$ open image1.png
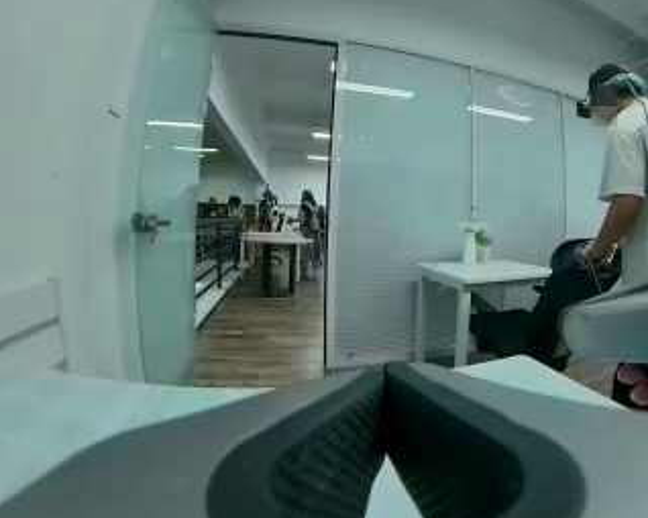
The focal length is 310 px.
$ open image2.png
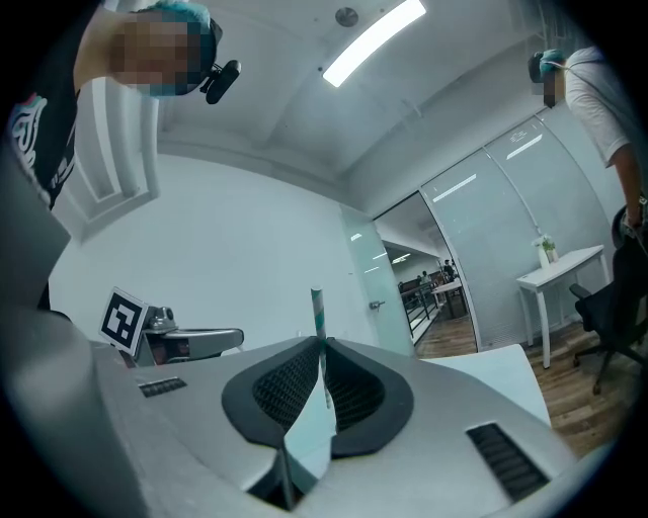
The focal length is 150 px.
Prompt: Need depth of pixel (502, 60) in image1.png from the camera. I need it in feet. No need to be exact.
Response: 7 feet.

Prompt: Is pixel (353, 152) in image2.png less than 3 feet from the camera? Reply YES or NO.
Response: NO.

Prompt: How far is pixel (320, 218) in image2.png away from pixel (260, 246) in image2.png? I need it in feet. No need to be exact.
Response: 3 feet.

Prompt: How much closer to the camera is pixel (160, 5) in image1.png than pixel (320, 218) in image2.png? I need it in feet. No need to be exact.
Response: 2 feet.

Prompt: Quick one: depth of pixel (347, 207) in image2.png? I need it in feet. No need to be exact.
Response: 7 feet.

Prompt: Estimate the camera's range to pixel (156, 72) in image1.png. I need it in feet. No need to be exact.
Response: 4 feet.

